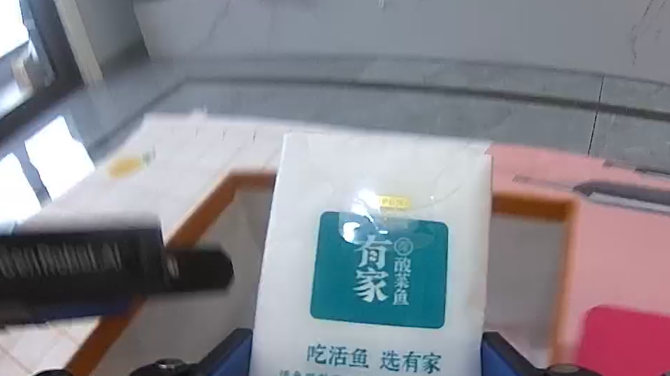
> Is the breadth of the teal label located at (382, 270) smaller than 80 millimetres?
yes
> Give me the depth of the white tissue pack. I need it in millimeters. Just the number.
133
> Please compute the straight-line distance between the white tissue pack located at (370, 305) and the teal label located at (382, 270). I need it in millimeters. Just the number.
10
